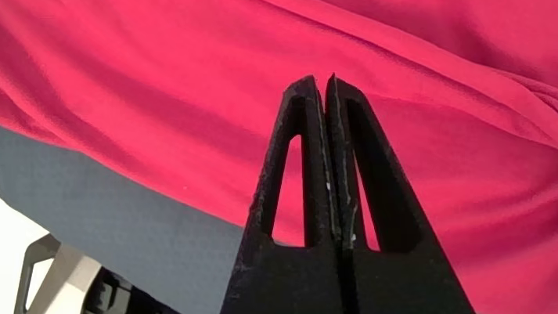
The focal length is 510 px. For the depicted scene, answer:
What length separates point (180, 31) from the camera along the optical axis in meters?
0.248

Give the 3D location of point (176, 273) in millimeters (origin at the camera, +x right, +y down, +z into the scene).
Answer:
(-62, 69, 312)

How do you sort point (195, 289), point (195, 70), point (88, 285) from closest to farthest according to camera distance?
point (195, 70)
point (195, 289)
point (88, 285)

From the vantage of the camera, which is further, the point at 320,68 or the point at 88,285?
the point at 88,285

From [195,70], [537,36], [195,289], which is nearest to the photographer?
[537,36]

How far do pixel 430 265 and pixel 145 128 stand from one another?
0.673 ft

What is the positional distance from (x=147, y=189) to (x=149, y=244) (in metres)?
0.038

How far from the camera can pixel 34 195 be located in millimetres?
338

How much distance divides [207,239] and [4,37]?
0.164 metres

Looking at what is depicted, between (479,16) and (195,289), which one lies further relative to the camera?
(195,289)

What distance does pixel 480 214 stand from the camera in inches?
8.51

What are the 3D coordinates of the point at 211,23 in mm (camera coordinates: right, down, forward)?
(-34, -66, 244)

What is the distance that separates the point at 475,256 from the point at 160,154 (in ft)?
0.517

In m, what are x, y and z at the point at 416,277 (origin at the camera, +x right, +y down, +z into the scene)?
(0.021, 0.018, 0.080)

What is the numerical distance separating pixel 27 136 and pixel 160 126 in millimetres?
114

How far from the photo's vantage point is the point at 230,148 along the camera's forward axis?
0.251 m

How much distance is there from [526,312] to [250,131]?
0.142m

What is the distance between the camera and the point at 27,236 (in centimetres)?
108.9

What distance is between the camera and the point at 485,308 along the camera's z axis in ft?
0.726

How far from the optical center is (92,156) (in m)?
0.278

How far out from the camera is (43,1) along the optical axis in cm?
27.0

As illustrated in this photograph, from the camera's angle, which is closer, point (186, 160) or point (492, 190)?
point (492, 190)

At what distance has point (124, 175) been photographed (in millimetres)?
276
